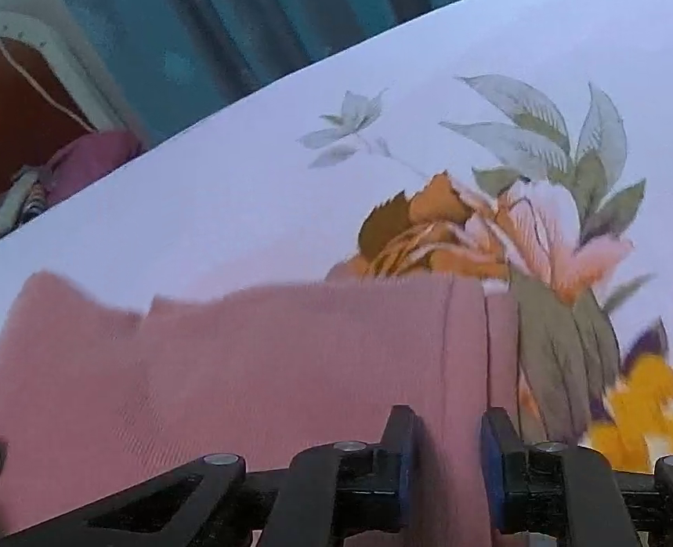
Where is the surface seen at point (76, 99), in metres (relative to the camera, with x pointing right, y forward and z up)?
(-0.686, 1.366, 0.438)

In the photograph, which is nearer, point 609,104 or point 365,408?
point 365,408

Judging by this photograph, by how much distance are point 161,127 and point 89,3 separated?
0.359 meters

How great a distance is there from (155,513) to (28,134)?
162.3 centimetres

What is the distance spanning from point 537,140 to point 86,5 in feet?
4.045

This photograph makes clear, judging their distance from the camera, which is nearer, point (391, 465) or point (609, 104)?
point (391, 465)

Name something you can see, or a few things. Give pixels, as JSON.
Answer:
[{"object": "pink garment", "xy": [199, 366]}]

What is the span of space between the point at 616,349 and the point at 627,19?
216 millimetres

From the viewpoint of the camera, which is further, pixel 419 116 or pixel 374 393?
pixel 419 116

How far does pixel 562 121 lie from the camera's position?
258 mm

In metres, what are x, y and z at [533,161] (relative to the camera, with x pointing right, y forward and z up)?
(0.088, 0.251, 0.051)

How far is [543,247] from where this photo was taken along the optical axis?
0.221m

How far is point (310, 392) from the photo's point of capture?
0.540 feet

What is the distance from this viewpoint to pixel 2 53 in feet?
4.138

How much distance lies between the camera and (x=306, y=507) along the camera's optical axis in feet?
0.254

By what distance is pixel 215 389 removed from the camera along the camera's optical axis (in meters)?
0.176

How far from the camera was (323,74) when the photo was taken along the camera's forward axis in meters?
0.394

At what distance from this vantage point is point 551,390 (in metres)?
0.183
